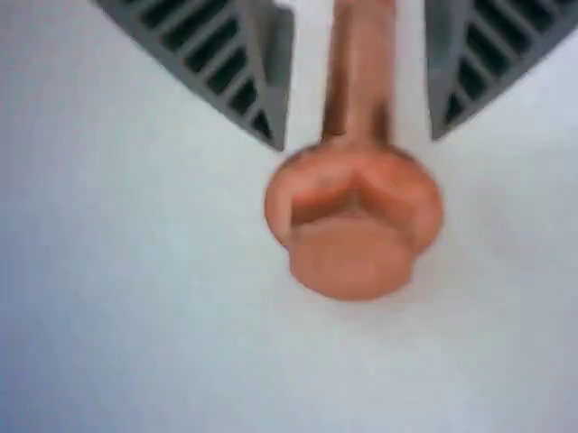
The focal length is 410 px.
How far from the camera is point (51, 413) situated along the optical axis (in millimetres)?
246

